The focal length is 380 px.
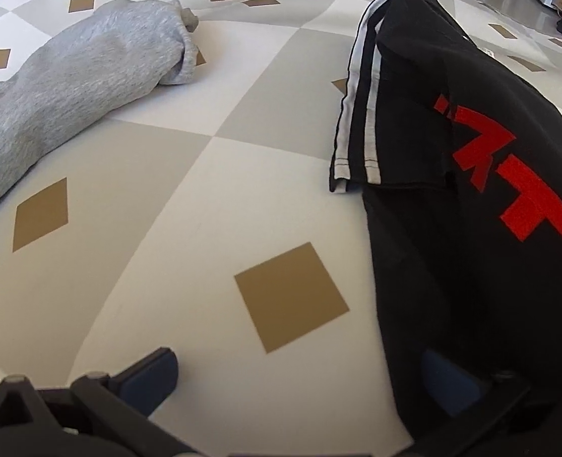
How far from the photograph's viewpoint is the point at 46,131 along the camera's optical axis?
22.6 cm

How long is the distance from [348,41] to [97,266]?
0.302m

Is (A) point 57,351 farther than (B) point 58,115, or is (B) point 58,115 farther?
(B) point 58,115

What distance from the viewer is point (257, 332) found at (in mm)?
161

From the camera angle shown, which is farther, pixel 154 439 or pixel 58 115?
pixel 58 115

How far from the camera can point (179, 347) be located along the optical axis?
0.514ft

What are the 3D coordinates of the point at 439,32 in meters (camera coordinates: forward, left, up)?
(0.208, -0.101, 0.132)

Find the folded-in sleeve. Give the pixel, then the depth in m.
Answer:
[356,118], 0.227 m

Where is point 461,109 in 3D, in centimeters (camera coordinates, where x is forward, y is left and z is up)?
(16.9, -9.0, 6.3)

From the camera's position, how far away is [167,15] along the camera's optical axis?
0.887ft

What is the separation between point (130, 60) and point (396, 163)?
206 mm

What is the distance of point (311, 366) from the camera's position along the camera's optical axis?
0.497 ft

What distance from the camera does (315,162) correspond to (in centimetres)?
22.9

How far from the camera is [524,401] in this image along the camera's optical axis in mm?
72

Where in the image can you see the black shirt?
(493, 230)

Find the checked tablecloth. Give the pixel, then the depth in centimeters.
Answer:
(210, 230), 19.7 centimeters

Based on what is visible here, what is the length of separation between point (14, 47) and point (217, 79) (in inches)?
15.15

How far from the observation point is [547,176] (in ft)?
0.396

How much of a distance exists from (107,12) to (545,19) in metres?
2.310

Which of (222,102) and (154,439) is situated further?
(222,102)
